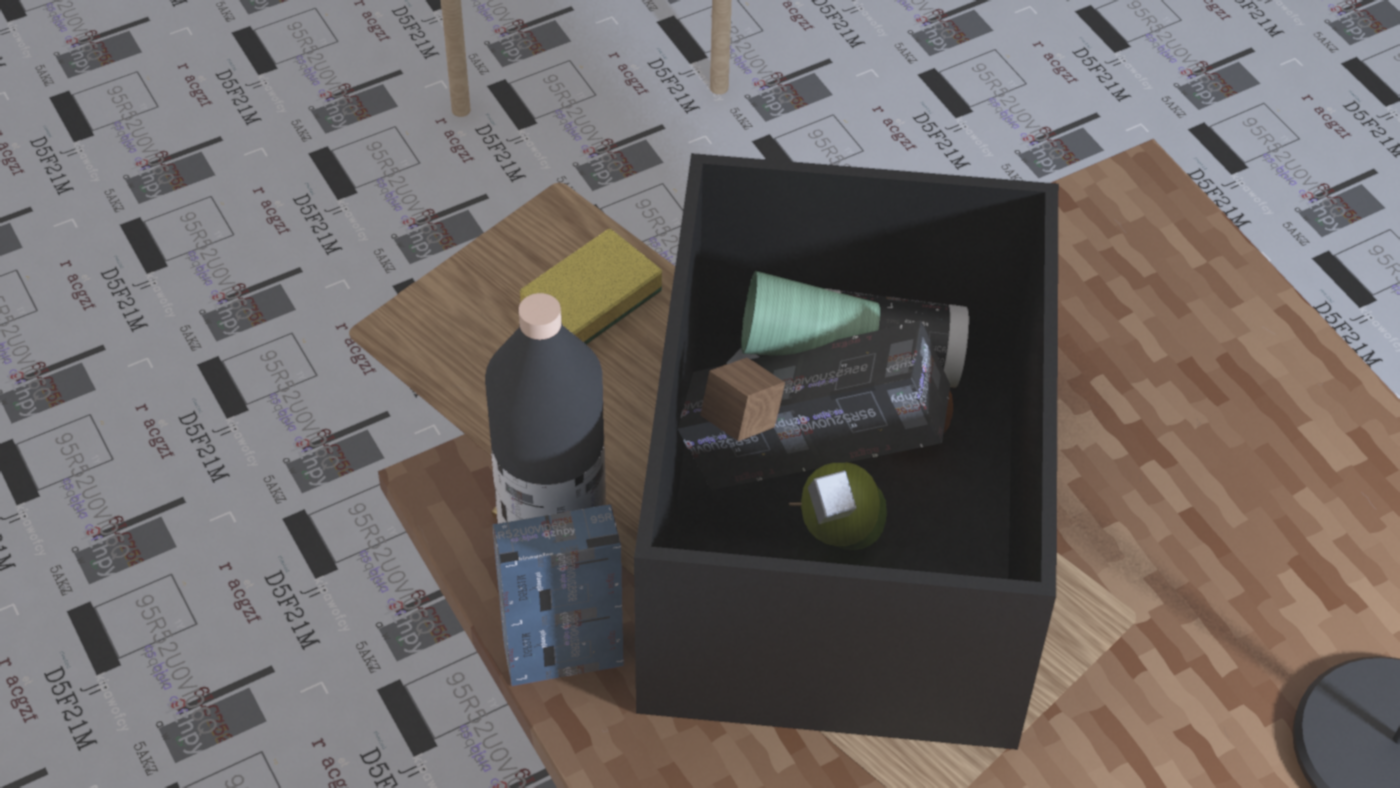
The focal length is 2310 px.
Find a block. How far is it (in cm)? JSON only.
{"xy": [742, 399], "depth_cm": 176.7}
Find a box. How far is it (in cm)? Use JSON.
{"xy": [830, 408], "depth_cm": 179.7}
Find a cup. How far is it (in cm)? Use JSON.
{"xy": [800, 316], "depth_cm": 183.4}
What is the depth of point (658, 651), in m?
1.74
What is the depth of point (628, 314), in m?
2.07
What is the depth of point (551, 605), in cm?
175.1
